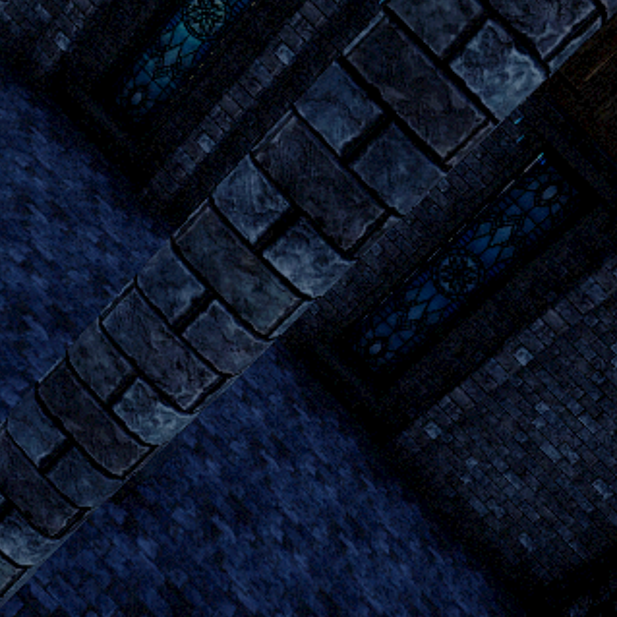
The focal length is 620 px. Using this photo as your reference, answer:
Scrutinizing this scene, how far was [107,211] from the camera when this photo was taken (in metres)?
9.74

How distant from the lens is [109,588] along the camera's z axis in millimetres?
5644

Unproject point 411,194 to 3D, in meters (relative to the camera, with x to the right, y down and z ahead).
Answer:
(0.32, -0.36, 1.87)

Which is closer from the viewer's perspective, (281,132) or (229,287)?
(281,132)

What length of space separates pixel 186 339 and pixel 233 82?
28.8 ft

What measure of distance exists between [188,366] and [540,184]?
8.51m

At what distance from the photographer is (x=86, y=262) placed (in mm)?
8479

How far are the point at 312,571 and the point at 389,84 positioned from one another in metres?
6.90

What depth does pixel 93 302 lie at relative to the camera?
803 centimetres

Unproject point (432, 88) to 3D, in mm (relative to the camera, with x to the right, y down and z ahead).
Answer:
(365, -650, 1739)

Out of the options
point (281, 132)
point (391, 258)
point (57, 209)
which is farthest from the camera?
point (391, 258)

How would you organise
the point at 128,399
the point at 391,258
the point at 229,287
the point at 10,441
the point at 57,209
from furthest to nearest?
1. the point at 391,258
2. the point at 57,209
3. the point at 10,441
4. the point at 128,399
5. the point at 229,287

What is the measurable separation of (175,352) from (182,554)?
4.86m

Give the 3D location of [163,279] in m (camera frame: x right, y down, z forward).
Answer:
(-0.48, -0.11, 2.12)

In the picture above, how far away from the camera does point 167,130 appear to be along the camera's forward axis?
10516 millimetres

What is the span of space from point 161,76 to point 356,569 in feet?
27.3

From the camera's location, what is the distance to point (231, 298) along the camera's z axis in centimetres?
207

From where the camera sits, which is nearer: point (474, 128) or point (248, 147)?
point (474, 128)

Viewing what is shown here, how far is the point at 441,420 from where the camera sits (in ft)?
33.6

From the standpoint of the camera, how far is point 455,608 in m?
9.23

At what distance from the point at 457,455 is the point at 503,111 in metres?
9.35

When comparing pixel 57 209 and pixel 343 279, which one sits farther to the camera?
pixel 343 279

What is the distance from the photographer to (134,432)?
2302mm
